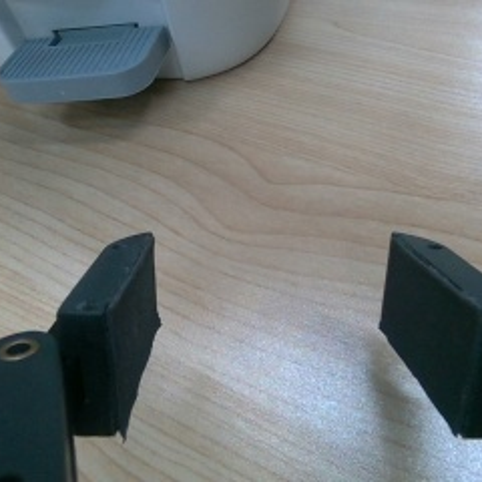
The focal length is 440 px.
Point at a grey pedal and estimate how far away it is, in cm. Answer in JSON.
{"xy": [95, 63], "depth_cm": 17.1}
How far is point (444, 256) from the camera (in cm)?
8.5
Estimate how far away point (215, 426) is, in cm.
11.5
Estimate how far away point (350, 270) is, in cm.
13.7
